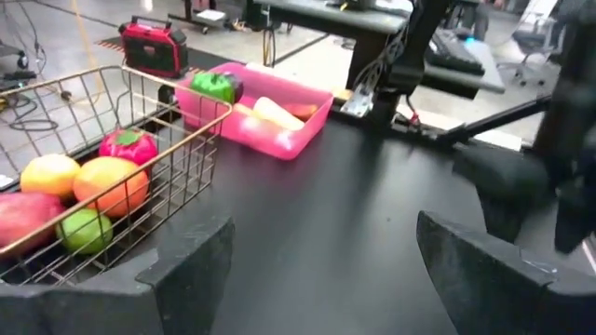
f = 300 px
If someone who confuses left with right were asked to point at the object on the left here, which would they point at, the green pepper at x=209, y=84 or the fruit at x=104, y=171?
=> the green pepper
In a horizontally flipped copy of this photo, is the fruit at x=104, y=171 to the left or right of the green pepper at x=209, y=84?
=> right
Reading the photo as a north-up map, which of the fruit at x=104, y=171 or the green pepper at x=209, y=84 would you reach first when walking in from its northern edge?
=> the green pepper
